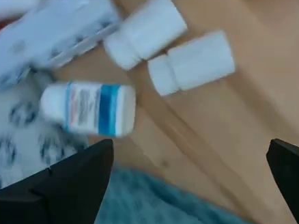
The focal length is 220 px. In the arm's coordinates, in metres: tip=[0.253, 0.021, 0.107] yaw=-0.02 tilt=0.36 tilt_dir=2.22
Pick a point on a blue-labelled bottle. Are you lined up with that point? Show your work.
Blue-labelled bottle: at (87, 108)
Where the gripper would land: (212, 124)
Error right in the picture ≈ -0.110 m
Error up in the picture ≈ 0.017 m
Picture right, in the arm's axes = (cos(yaw), sin(yaw)) = (cos(-0.02), sin(-0.02)) = (1.000, -0.020)
Picture up, in the arm's axes = (-sin(yaw), cos(yaw)) = (0.020, 1.000)
Move = error right × picture right + error up × picture up = -0.110 × (1.000, -0.020) + 0.017 × (0.020, 1.000) = (-0.110, 0.019) m
Goal = tip + move = (0.253, 0.021) + (-0.110, 0.019) = (0.143, 0.040) m
Length of the move = √((-0.110)² + 0.019²) = 0.112 m
Lined up (within 0.02 m)? 0.112 ≥ 0.02, so no
